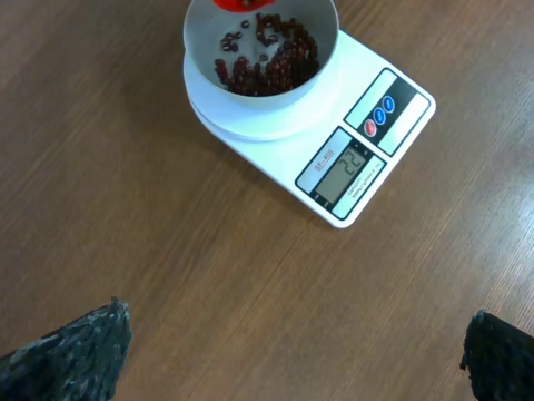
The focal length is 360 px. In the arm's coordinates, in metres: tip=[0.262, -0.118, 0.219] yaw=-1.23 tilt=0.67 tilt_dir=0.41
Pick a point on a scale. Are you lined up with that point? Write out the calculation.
Scale: at (326, 144)
Going straight down, the gripper lands at: (315, 294)
Offset right in the picture ≈ 0.010 m
Offset up in the picture ≈ 0.132 m
Picture right, in the arm's axes = (cos(yaw), sin(yaw)) = (cos(-1.23), sin(-1.23)) = (0.334, -0.942)
Picture up, in the arm's axes = (-sin(yaw), cos(yaw)) = (0.942, 0.334)
Move = offset right * picture right + offset up * picture up = 0.010 * (0.334, -0.942) + 0.132 * (0.942, 0.334) = (0.128, 0.035) m
Target = tip + move = (0.262, -0.118) + (0.128, 0.035) = (0.390, -0.083) m
Distance to move = sqrt(0.128^2 + 0.035^2) = 0.133 m
Lined up (within 0.02 m)? 0.133 >= 0.02, so no
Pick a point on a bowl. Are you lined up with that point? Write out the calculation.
Bowl: at (209, 22)
Going straight down, the gripper lands at: (315, 294)
Offset right in the picture ≈ -0.088 m
Offset up in the picture ≈ 0.224 m
Picture right, in the arm's axes = (cos(yaw), sin(yaw)) = (cos(-1.23), sin(-1.23)) = (0.334, -0.942)
Picture up, in the arm's axes = (-sin(yaw), cos(yaw)) = (0.942, 0.334)
Move = offset right * picture right + offset up * picture up = -0.088 * (0.334, -0.942) + 0.224 * (0.942, 0.334) = (0.182, 0.158) m
Target = tip + move = (0.262, -0.118) + (0.182, 0.158) = (0.444, 0.040) m
Distance to move = sqrt(0.182^2 + 0.158^2) = 0.241 m
Lined up (within 0.02 m)? 0.241 >= 0.02, so no
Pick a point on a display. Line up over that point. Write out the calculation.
Display: at (340, 176)
Going straight down, the gripper lands at: (315, 294)
Offset right in the picture ≈ 0.023 m
Offset up in the picture ≈ 0.103 m
Picture right, in the arm's axes = (cos(yaw), sin(yaw)) = (cos(-1.23), sin(-1.23)) = (0.334, -0.942)
Picture up, in the arm's axes = (-sin(yaw), cos(yaw)) = (0.942, 0.334)
Move = offset right * picture right + offset up * picture up = 0.023 * (0.334, -0.942) + 0.103 * (0.942, 0.334) = (0.105, 0.013) m
Target = tip + move = (0.262, -0.118) + (0.105, 0.013) = (0.367, -0.105) m
Distance to move = sqrt(0.105^2 + 0.013^2) = 0.106 m
Lined up before the move (within 0.02 m)? 0.106 >= 0.02, so no
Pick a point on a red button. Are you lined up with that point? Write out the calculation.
Red button: at (371, 127)
Going straight down, the gripper lands at: (315, 294)
Offset right in the picture ≈ 0.051 m
Offset up in the picture ≈ 0.149 m
Picture right, in the arm's axes = (cos(yaw), sin(yaw)) = (cos(-1.23), sin(-1.23)) = (0.334, -0.942)
Picture up, in the arm's axes = (-sin(yaw), cos(yaw)) = (0.942, 0.334)
Move = offset right * picture right + offset up * picture up = 0.051 * (0.334, -0.942) + 0.149 * (0.942, 0.334) = (0.157, 0.002) m
Target = tip + move = (0.262, -0.118) + (0.157, 0.002) = (0.419, -0.116) m
Distance to move = sqrt(0.157^2 + 0.002^2) = 0.157 m
Lined up (within 0.02 m)? 0.157 >= 0.02, so no
